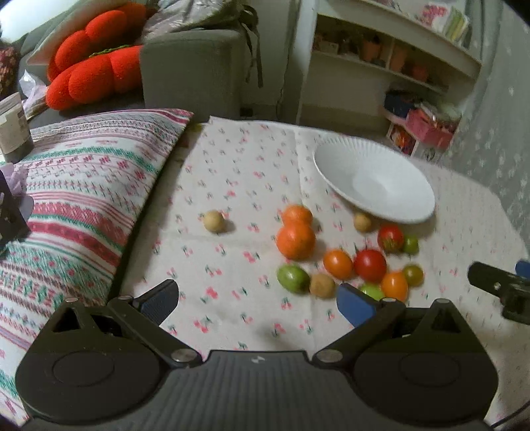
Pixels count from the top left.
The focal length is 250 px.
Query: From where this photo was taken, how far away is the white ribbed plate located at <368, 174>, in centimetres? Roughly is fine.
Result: Roughly 40 cm.
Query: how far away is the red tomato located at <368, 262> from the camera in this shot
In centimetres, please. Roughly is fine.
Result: About 25 cm from the camera.
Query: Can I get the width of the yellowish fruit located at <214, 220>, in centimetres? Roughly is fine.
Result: I'd say 3 cm.
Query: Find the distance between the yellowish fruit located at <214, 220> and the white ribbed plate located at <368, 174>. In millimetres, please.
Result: I'd say 285 mm.
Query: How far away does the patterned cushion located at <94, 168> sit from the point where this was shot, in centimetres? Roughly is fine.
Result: Approximately 26 cm.
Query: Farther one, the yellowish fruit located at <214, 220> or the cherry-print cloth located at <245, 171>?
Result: the cherry-print cloth
